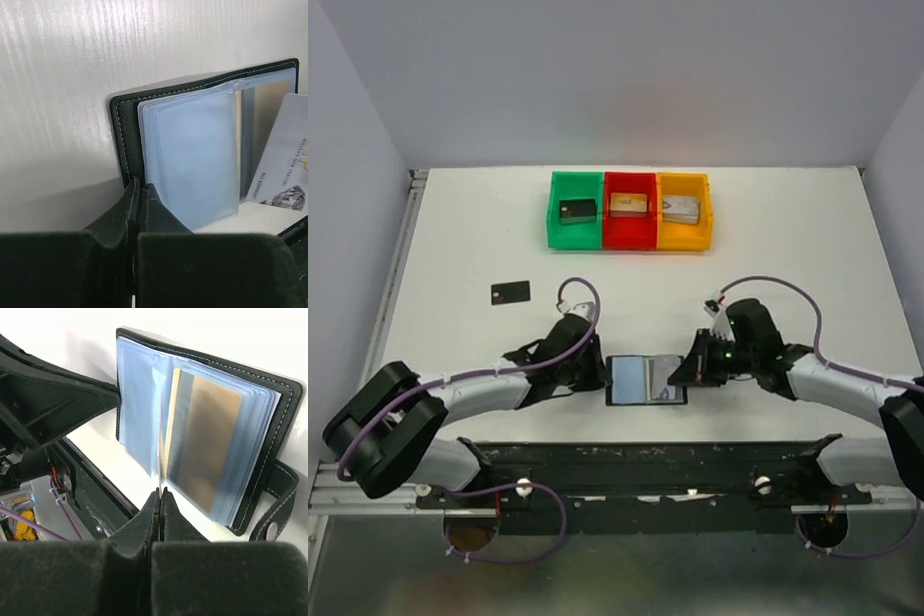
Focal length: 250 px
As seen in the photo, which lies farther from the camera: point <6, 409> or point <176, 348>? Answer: point <6, 409>
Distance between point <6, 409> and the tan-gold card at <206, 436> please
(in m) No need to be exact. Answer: about 0.15m
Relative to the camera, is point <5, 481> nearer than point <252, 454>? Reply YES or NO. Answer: NO
